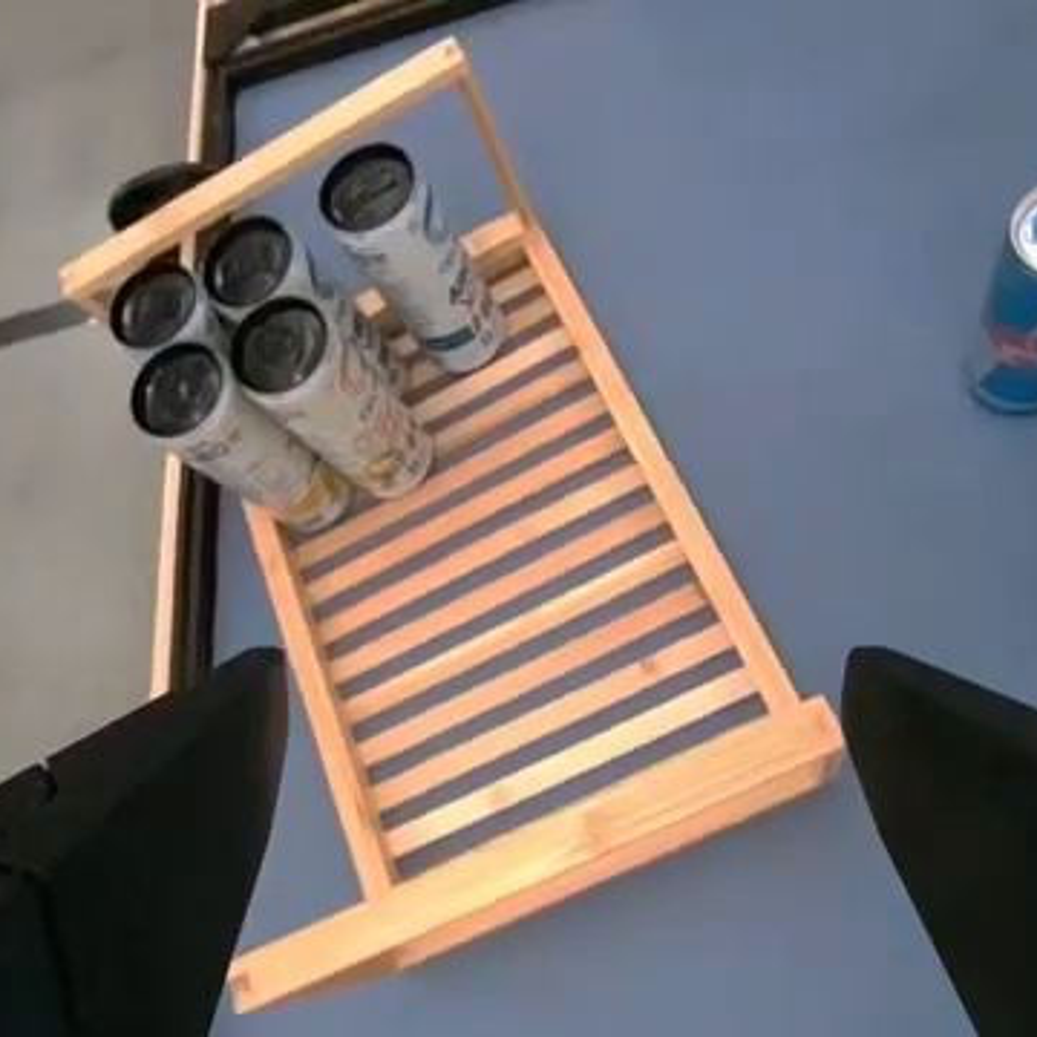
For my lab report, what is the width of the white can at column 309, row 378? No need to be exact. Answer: 5 centimeters, roughly.
